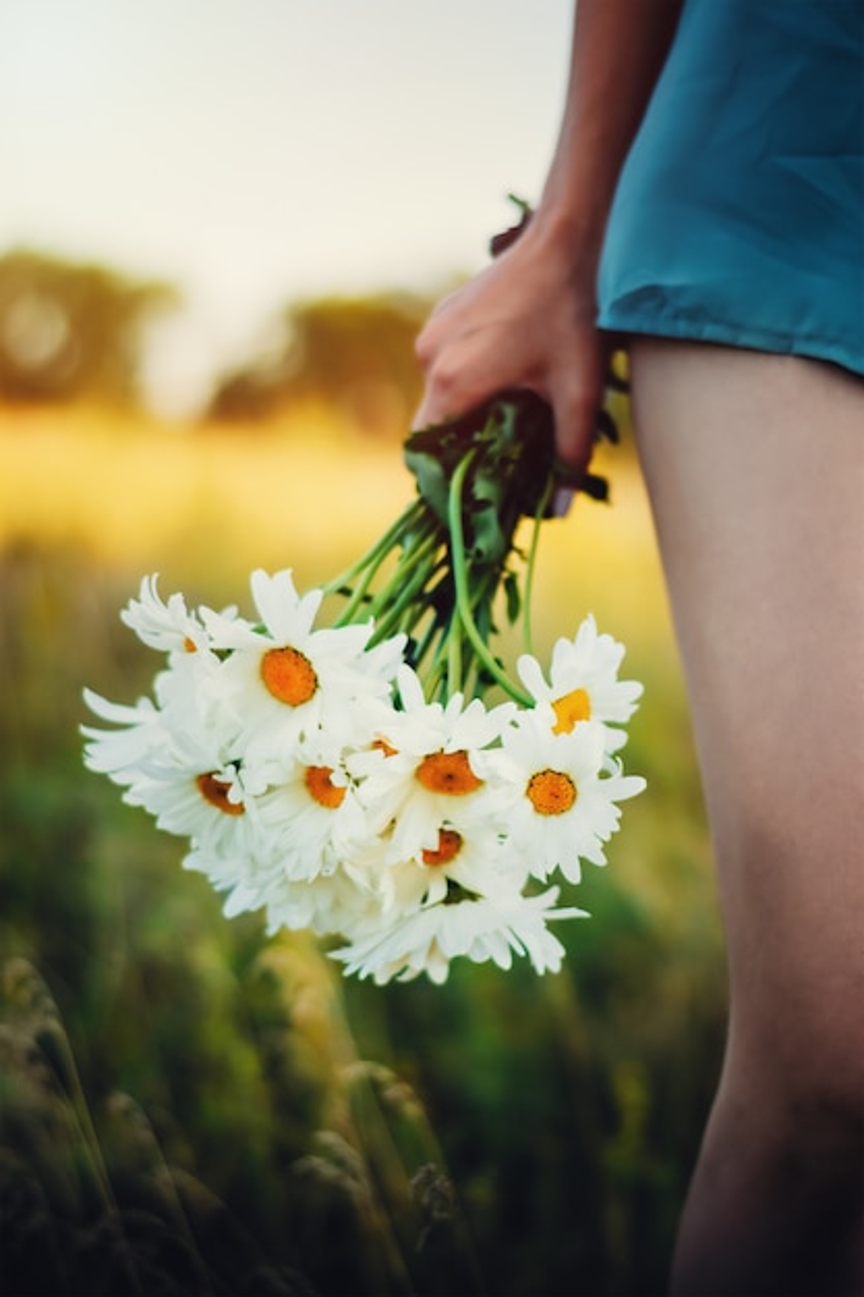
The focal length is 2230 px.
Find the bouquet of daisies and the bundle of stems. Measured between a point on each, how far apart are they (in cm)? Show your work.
Bouquet of daisies: at (390, 726), depth ≈ 90.7 cm
Bundle of stems: at (463, 545), depth ≈ 112.2 cm
Offset in the image plane ≈ 8.9 cm
Depth offset = 112.2 − 90.7 = 21.5 cm
Total distance = √(offset in the image plane² + depth offset²) = √(8.9² + 21.5²) = 23.3 cm
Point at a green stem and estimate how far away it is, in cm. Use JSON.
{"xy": [465, 585], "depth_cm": 104.9}
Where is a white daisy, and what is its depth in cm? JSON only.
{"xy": [461, 937], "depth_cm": 93.2}
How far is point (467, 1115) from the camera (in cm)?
164.6
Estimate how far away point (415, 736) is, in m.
0.899
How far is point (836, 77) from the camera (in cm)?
107.7
